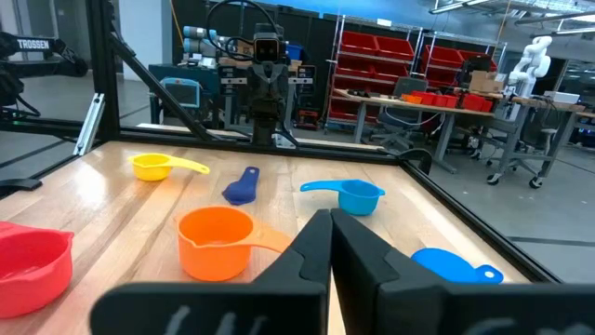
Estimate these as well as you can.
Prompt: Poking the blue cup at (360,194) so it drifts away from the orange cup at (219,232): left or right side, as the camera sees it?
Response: left

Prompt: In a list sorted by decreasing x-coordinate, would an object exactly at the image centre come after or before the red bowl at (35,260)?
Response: before

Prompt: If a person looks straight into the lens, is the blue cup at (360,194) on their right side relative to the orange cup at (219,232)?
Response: no

